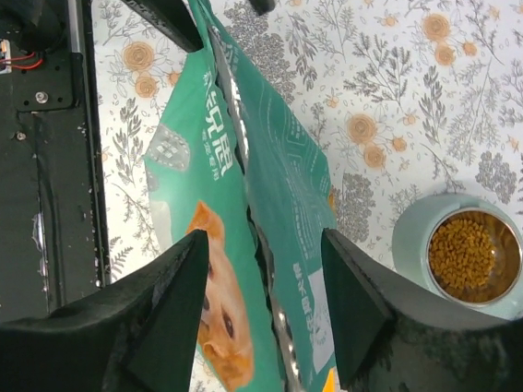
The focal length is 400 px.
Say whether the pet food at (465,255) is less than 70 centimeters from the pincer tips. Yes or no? Yes.
